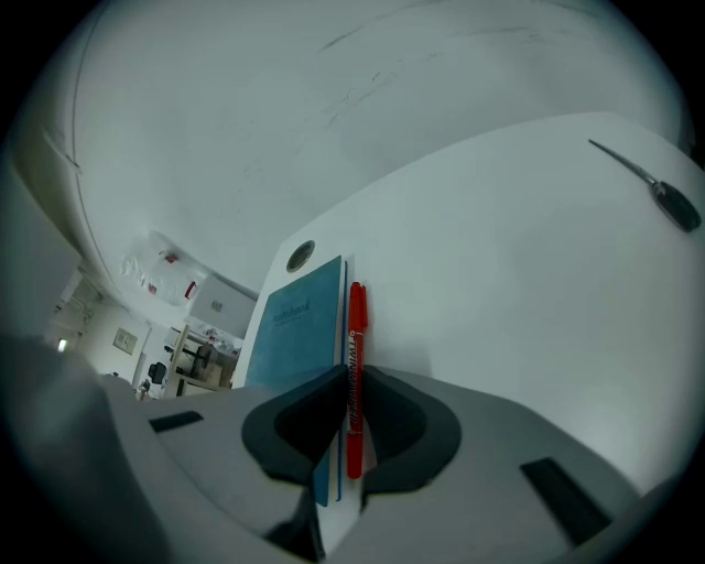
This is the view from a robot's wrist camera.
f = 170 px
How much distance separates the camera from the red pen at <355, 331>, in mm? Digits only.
123
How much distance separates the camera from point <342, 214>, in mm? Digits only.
275
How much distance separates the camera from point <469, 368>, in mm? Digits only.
77
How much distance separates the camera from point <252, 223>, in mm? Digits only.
584
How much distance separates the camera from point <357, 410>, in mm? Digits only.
101
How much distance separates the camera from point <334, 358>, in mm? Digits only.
125
